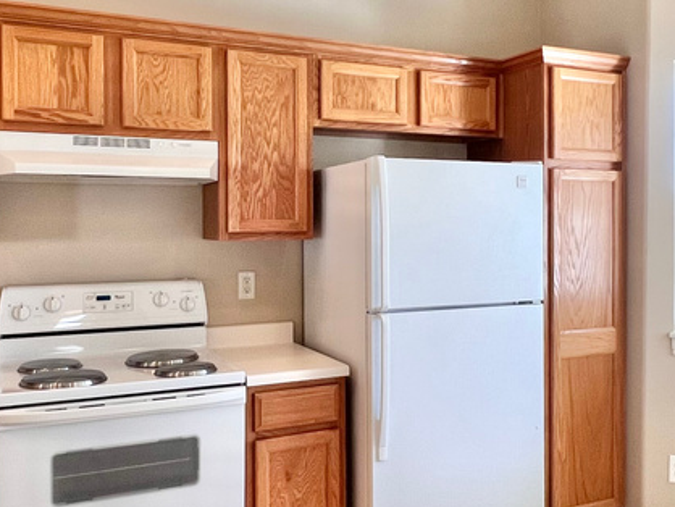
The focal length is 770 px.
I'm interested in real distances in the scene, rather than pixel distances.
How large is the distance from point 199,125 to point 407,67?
962 mm

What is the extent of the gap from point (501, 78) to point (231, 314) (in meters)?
1.61

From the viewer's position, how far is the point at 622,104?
11.0 ft

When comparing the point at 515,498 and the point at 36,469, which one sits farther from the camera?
the point at 515,498

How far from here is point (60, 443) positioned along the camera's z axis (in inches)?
97.0

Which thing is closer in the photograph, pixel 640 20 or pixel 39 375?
pixel 39 375

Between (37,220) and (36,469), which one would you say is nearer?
(36,469)

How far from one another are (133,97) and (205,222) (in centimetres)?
58

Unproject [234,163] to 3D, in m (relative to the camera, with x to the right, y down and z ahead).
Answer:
(-0.38, -0.34, 2.99)

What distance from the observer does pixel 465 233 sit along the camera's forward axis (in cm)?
290

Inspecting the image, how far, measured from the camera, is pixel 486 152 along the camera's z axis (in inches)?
144

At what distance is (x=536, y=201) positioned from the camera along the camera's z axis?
3033 mm

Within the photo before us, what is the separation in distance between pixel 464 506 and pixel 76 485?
138 cm

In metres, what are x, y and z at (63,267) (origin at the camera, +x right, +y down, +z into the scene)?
(-1.02, 0.05, 3.03)

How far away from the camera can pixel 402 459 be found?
9.30 ft

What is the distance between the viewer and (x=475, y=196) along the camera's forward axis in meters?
2.92

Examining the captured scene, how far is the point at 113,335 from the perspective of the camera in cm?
304

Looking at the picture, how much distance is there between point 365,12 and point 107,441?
2.16 meters

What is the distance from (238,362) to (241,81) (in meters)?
1.07

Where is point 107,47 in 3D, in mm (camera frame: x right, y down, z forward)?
(-798, -730, 2800)

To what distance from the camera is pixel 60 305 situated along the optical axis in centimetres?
296
